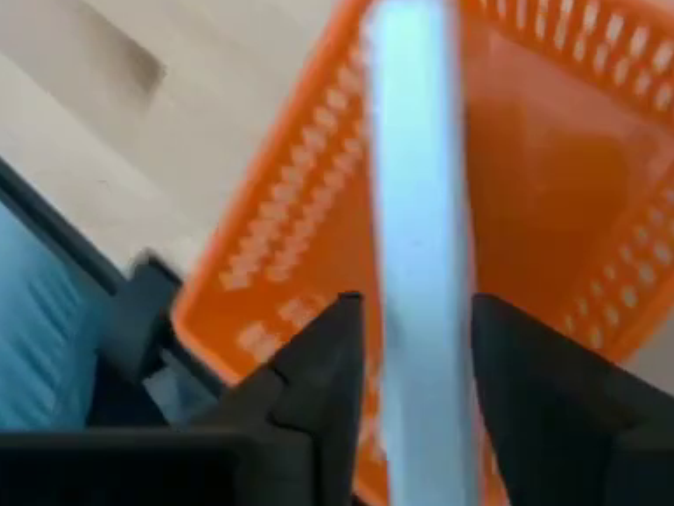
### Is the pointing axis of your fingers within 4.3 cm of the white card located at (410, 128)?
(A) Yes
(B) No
A

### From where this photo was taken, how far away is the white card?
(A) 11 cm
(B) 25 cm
A

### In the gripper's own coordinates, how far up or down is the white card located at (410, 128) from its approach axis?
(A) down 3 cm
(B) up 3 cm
B

